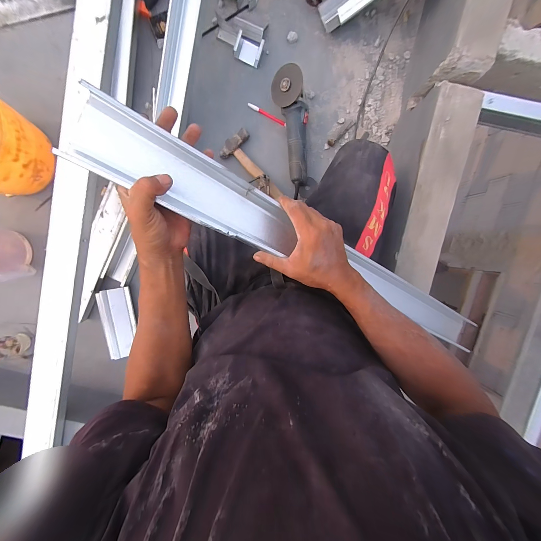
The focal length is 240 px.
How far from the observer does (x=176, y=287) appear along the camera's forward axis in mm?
336

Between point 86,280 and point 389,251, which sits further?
point 86,280

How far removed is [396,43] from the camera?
0.716 meters

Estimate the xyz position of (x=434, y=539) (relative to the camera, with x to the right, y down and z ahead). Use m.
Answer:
(0.091, 0.150, 0.131)

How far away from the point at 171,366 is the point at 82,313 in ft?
1.944

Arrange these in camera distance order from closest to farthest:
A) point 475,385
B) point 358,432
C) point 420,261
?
point 358,432, point 475,385, point 420,261

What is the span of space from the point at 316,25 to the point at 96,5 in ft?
1.881

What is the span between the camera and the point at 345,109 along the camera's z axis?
0.733 meters

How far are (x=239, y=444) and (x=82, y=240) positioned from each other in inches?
25.16

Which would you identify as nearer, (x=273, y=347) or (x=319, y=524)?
(x=319, y=524)

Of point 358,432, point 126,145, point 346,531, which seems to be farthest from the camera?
point 126,145

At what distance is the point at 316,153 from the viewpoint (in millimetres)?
746

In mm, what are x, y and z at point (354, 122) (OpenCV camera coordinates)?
(262, -460, 733)

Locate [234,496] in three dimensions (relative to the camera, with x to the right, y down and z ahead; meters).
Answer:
(-0.022, 0.142, 0.148)

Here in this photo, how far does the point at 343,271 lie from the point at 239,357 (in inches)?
7.34

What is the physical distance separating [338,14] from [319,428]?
0.952 m

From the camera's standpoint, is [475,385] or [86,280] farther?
[86,280]

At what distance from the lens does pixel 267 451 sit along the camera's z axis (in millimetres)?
171

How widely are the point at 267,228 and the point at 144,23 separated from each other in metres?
0.793

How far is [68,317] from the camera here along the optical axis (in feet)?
1.956

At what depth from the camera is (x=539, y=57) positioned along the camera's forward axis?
2.832ft

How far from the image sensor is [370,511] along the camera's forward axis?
0.139 meters

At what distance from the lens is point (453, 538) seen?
13.3 centimetres
